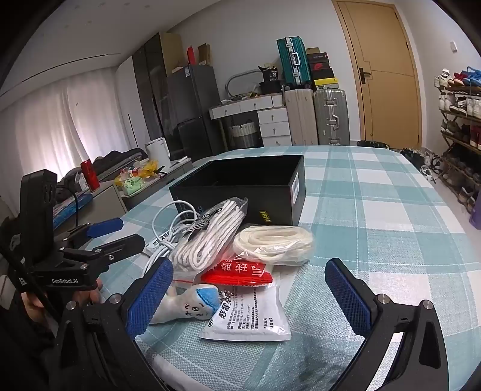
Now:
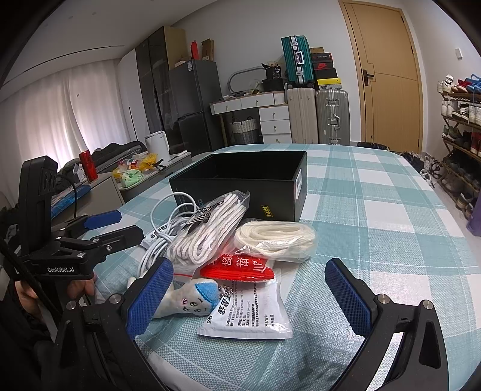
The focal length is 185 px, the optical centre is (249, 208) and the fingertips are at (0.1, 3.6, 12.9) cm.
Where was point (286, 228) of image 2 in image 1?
[284, 232]
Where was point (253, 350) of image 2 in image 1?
[253, 351]
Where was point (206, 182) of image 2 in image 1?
[205, 189]
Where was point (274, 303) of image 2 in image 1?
[273, 306]
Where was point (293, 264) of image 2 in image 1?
[292, 267]
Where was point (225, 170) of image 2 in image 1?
[224, 177]
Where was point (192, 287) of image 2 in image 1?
[193, 292]
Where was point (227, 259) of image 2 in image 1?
[226, 265]
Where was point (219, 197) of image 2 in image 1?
[218, 204]
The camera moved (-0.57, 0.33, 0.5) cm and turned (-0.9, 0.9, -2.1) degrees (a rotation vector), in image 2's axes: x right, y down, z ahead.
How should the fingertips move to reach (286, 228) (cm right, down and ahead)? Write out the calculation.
Same point in image 1: (284, 232)
Lens distortion: small
Without the rotation = (284, 232) rotated by (0.9, -0.9, 2.1) degrees = (280, 230)
Shift in x = 280 - 286 = -6 px, too small to triangulate
Depth ≈ 19.0 cm
Right of the camera = (x - centre x) × depth / focal length = (286 - 249) × 19.0 / 185 = 3.8 cm
Down from the camera = (y - centre y) × depth / focal length = (228 - 208) × 19.0 / 185 = 2.1 cm
From the fingertips = (right, down, depth) - fingertips = (3.8, 2.1, 19.0) - (0.1, 3.6, 12.9) = (3.7, -1.5, 6.1) cm
Between the fingers? no
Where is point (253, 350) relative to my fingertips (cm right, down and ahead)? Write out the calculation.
Same point in image 1: (253, 351)
Lens distortion: too large to triangulate
Depth ≈ 11.6 cm
Right of the camera ≈ 0.3 cm
Down from the camera ≈ 11.4 cm
From the fingertips = (right, down, depth) - fingertips = (0.3, 11.4, 11.6) - (0.1, 3.6, 12.9) = (0.2, 7.8, -1.3) cm
Between the fingers? no
